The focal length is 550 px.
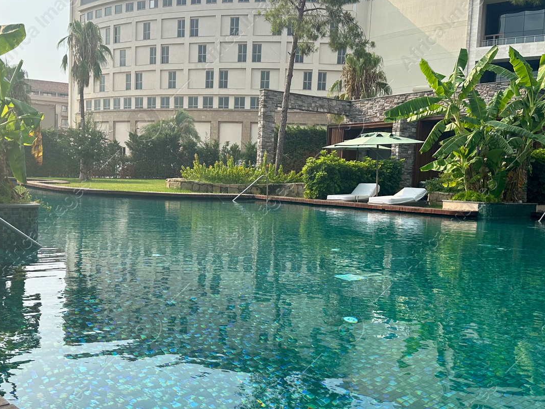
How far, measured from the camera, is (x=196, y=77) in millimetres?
56783

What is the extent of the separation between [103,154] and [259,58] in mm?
26248

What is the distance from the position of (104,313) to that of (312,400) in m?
2.60

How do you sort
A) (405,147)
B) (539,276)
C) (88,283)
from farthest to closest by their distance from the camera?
(405,147) > (539,276) > (88,283)

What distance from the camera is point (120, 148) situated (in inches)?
1416

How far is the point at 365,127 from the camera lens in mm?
26989

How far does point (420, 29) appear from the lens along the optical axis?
44007 millimetres

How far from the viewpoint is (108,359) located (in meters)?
4.05

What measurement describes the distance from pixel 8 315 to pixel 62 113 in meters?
77.2

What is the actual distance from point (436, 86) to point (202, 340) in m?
14.2

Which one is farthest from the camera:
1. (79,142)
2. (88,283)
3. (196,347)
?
(79,142)

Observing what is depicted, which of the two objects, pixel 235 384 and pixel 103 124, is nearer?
pixel 235 384

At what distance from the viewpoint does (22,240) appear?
28.8ft

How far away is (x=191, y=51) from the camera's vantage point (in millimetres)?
57269

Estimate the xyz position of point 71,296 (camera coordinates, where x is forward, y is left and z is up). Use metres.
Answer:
(5.86, 2.17, -0.99)

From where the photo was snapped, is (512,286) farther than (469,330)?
Yes

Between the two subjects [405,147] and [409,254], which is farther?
[405,147]

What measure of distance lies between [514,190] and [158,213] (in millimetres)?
10845

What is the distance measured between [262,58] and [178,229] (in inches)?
1835

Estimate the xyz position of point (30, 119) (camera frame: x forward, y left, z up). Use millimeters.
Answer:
(9015, 4004, 1399)

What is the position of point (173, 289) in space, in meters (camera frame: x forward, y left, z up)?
(6.36, 1.15, -0.99)

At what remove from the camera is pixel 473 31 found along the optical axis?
120 feet

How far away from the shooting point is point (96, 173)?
115 ft
